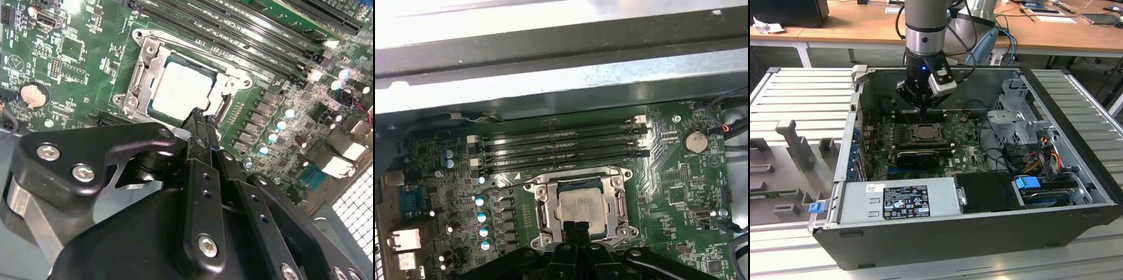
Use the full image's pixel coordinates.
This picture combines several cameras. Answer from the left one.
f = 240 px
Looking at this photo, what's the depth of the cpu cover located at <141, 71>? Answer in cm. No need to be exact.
19
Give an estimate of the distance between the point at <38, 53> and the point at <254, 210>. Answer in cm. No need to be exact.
20
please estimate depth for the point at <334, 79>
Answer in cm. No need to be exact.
19
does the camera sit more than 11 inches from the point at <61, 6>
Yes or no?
no
